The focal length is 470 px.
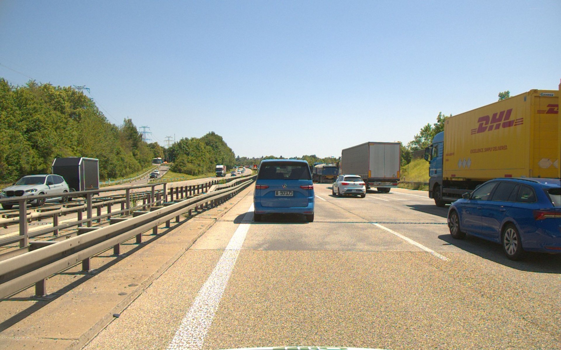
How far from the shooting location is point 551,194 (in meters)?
7.82

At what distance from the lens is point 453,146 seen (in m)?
20.8

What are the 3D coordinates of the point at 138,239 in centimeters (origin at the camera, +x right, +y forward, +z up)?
(-288, 925, -126)

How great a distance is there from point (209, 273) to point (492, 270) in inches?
174

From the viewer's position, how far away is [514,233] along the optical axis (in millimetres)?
8580

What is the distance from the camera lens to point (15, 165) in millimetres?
53789

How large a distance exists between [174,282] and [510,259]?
5.94m

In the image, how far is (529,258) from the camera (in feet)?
26.5

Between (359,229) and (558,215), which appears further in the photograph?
(359,229)

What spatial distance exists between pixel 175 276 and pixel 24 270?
2.64 metres

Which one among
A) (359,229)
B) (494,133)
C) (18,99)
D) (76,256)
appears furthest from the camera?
(18,99)

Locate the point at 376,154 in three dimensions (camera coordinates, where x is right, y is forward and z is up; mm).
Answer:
(7304, 37638, 1377)

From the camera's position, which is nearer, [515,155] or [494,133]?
[515,155]

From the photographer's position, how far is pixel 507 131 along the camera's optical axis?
633 inches

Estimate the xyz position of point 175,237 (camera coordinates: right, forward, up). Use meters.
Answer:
(-2.35, 10.11, -1.34)

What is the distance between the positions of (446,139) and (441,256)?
14160 mm

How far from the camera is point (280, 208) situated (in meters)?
13.7

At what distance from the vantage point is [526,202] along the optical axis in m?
8.42

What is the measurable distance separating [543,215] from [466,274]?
6.06 feet

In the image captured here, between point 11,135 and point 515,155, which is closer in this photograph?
point 515,155

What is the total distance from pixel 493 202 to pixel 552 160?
20.8 ft

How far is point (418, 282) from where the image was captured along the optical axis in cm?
661

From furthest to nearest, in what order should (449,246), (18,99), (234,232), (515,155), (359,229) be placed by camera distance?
(18,99) → (515,155) → (359,229) → (234,232) → (449,246)
